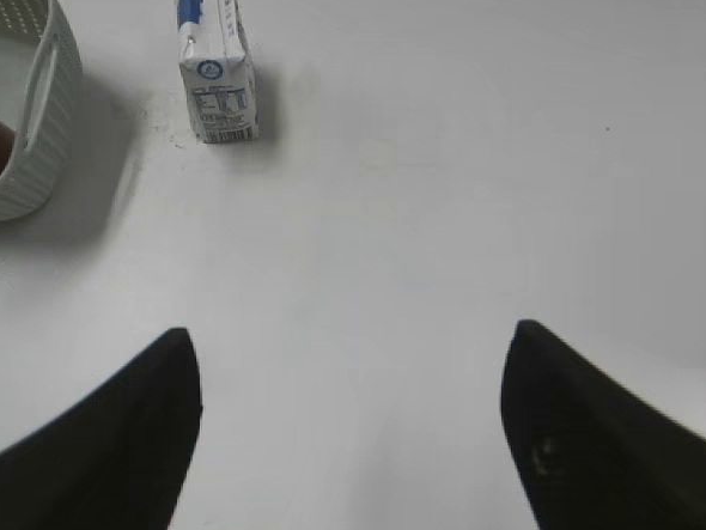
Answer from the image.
Give the depth of the carton @ (217, 69) relative to the camera.
Answer: 13.1 inches
Find which of the spot at pixel (567, 7) and the spot at pixel (205, 68) lies farther from the camera.
Answer: The spot at pixel (567, 7)
Say how far the spot at pixel (701, 456) is from the carton @ (217, 69).
Answer: 12.4 inches
How far from the camera would you say the spot at pixel (624, 378) is?
Answer: 16.3 inches
is the camera less than 20 inches away from the spot at pixel (604, 294)
Answer: Yes
Please determine how far apart the spot at pixel (205, 68) and the spot at pixel (624, 378) are.
Answer: 13.5 inches
How far back from the lens is the spot at pixel (407, 123)?
Answer: 17.5 inches
